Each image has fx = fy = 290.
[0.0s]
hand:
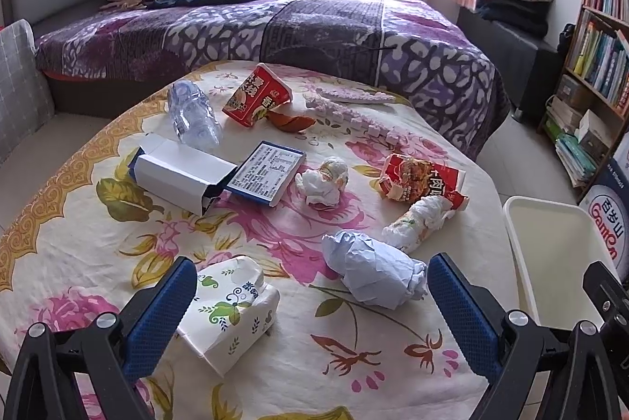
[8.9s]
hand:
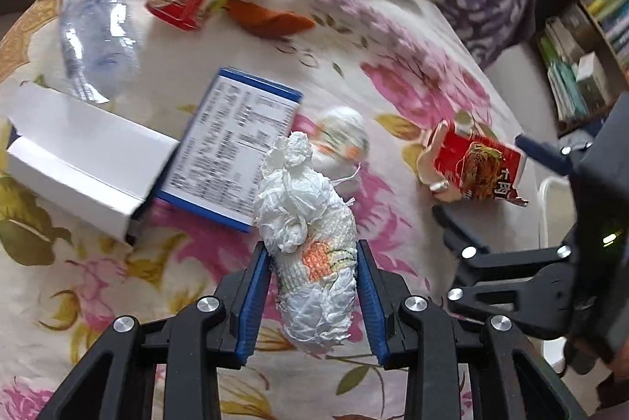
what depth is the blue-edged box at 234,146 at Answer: Estimated at 15.9 cm.
